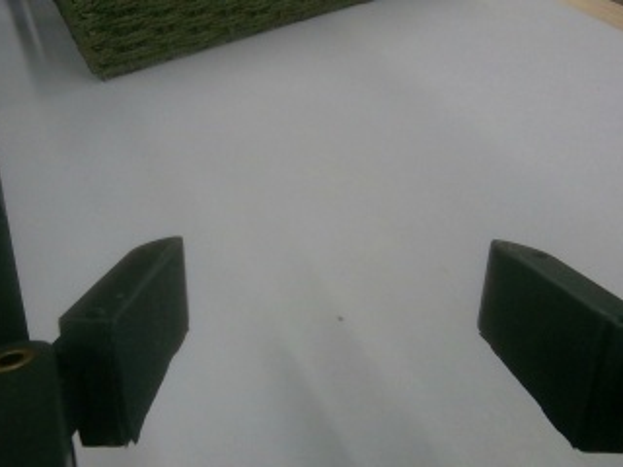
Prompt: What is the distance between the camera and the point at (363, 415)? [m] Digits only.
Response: 0.178

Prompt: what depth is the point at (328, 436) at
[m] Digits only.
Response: 0.173

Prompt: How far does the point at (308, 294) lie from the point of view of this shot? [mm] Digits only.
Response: 213

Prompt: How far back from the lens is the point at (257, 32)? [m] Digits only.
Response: 0.367

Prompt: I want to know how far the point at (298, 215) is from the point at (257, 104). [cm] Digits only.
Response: 11.0

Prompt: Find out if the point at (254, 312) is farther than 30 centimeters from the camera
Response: no

